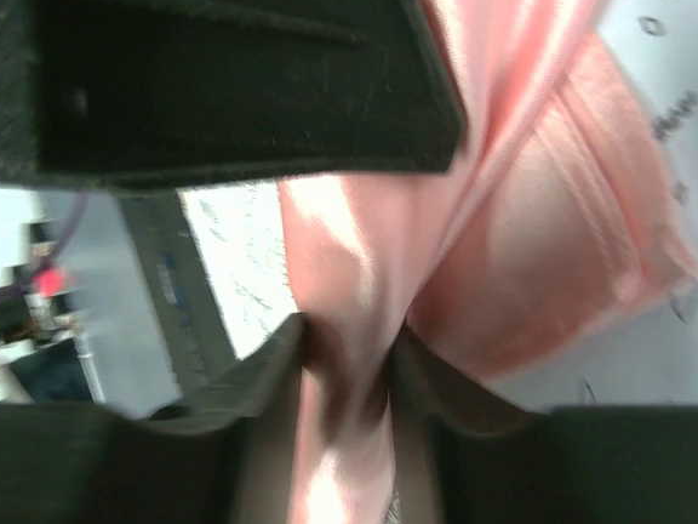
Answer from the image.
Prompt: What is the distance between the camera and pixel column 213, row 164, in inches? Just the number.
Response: 2.9

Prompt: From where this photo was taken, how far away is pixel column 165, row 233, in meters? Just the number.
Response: 0.308

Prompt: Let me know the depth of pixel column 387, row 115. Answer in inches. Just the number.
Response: 3.5

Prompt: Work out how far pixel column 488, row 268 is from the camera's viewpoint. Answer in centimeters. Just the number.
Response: 12.1

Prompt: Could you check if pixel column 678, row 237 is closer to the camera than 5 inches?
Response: Yep

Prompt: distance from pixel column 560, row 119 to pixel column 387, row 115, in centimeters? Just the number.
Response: 3.9

